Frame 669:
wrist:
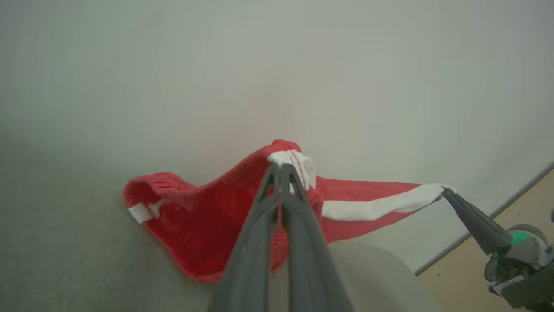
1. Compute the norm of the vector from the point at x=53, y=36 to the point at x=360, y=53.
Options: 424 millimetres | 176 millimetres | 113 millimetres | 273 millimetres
424 millimetres
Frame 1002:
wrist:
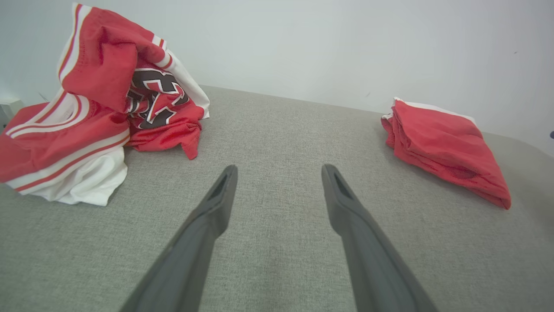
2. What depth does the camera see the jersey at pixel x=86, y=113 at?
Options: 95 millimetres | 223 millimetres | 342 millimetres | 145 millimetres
223 millimetres
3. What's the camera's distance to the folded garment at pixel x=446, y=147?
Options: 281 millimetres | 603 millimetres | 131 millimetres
281 millimetres
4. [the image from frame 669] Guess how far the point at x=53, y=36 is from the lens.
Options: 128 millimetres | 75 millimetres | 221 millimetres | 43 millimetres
221 millimetres
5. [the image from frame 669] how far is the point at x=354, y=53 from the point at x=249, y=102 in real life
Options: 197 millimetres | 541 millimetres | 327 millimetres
197 millimetres
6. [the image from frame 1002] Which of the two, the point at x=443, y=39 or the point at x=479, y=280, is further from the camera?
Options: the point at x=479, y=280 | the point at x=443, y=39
the point at x=443, y=39
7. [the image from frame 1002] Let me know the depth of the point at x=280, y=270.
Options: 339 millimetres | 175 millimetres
175 millimetres
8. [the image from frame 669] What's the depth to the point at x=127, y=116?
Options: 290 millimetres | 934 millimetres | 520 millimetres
290 millimetres
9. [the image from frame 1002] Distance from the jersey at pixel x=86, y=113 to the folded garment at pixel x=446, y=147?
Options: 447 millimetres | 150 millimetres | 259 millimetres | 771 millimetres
447 millimetres
